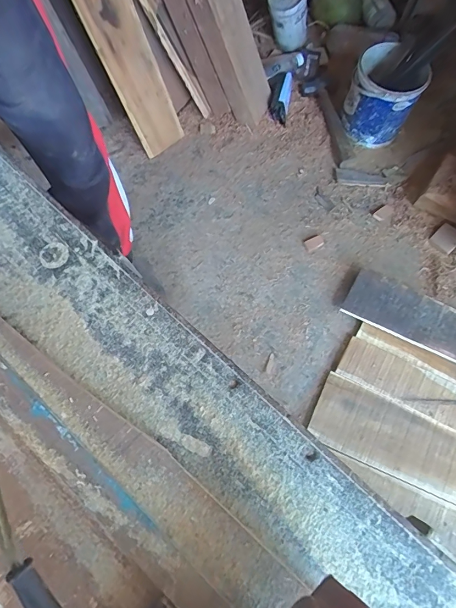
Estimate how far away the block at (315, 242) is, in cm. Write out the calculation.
Endpoints: (305, 248), (323, 238)
Actual size ≈ 5.3 cm
Size in the image = sqrt((323 - 305)^2 + (248 - 238)^2) = 21 px
Focal length ≈ 380 px
Distance from the camera = focal length * actual size / size in the image = 380 * 5.3 / 21 = 95.9 cm
